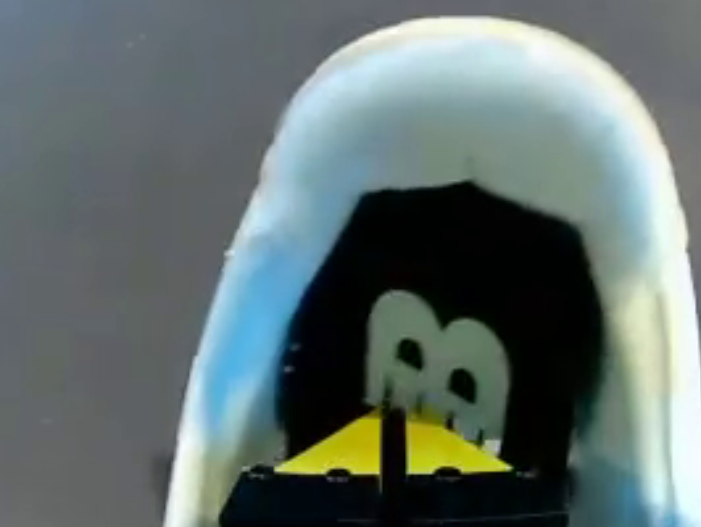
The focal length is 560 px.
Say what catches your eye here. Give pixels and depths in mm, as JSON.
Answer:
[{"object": "black insole", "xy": [441, 280], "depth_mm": 96}]

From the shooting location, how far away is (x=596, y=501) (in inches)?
3.57

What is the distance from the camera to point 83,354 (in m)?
0.18

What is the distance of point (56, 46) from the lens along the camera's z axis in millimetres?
205

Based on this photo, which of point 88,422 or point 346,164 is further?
point 88,422

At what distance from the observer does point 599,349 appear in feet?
0.28

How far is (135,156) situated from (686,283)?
0.18 m

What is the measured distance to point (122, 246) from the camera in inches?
7.19

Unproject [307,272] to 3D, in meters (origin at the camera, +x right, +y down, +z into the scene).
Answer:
(-0.007, 0.001, 0.087)

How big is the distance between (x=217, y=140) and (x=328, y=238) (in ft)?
0.39

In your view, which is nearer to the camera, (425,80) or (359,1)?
(425,80)

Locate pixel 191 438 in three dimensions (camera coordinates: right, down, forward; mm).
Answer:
(-26, 29, 86)

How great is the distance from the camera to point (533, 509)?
76mm

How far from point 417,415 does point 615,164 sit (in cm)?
6.9

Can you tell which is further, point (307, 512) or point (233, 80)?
point (233, 80)

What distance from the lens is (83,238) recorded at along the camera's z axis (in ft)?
0.61

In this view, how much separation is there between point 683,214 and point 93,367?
20.5 cm

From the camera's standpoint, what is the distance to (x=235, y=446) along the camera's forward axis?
9.2 cm
